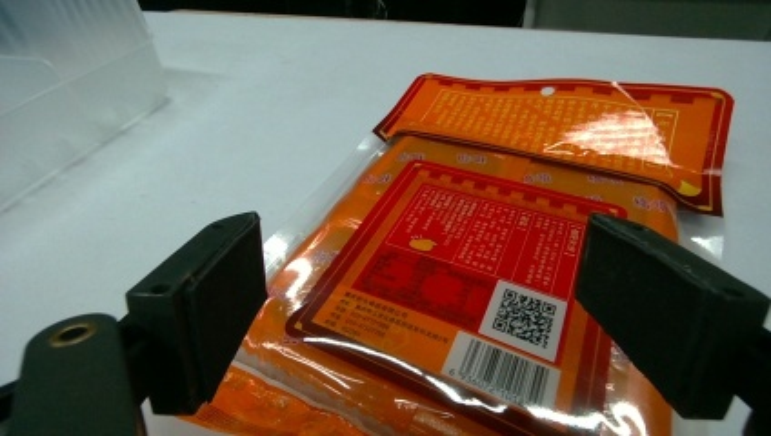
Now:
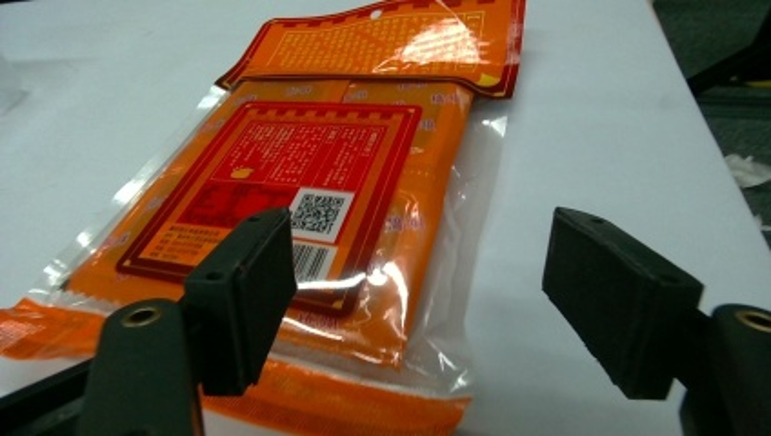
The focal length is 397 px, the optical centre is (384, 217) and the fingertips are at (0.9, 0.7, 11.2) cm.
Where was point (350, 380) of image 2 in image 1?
out of view
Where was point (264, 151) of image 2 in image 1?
[445, 223]
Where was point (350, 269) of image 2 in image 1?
[582, 404]
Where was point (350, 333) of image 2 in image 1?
out of view
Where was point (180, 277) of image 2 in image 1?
[365, 360]
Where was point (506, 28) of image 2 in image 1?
[705, 133]
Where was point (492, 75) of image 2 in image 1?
[691, 184]
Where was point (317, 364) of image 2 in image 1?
out of view
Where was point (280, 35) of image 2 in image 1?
[436, 92]
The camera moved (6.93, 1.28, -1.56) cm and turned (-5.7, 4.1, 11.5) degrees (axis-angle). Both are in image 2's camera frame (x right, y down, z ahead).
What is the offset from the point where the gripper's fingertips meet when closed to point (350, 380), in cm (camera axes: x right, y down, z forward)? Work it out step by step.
Match in image 1: out of view, so can't triangulate
Depth by eye ≈ 12.3 cm
Right of the camera = (x − centre x) × depth / focal length = (350 − 384) × 12.3 / 397 = -1.1 cm
Down from the camera = (y − centre y) × depth / focal length = (380 − 217) × 12.3 / 397 = 5.1 cm
From the fingertips = (right, down, depth) − fingertips = (-1.1, 5.1, 12.3) − (0.9, 0.7, 11.2) = (-2.0, 4.4, 1.1) cm
Between the fingers? no
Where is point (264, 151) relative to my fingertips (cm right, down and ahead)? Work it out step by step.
Match in image 1: (445, 223)
Lens distortion: small
With the camera's turn undone = (445, 223) rotated by (5.7, -4.1, -11.5) degrees = (413, 174)
Parallax in x = 413 − 264 = 149 px
Pixels from centre = 413 − 384 = 29 px
Depth = (focal length × move right − pixels from centre × move ahead) / parallax = (397 × 6.93 − 29 × (-1.56)) / 149 = (2751.21 − (-45.24)) / 149 = 2796.45 / 149 = 18.8 cm
Right of the camera = (x − centre x) × depth / focal length = (264 − 384) × 18.8 / 397 = -5.7 cm
Down from the camera = (y − centre y) × depth / focal length = (151 − 217) × 18.8 / 397 = -3.1 cm
From the fingertips = (right, down, depth) − fingertips = (-5.7, -3.1, 18.8) − (0.9, 0.7, 11.2) = (-6.6, -3.8, 7.6) cm
Between the fingers? no
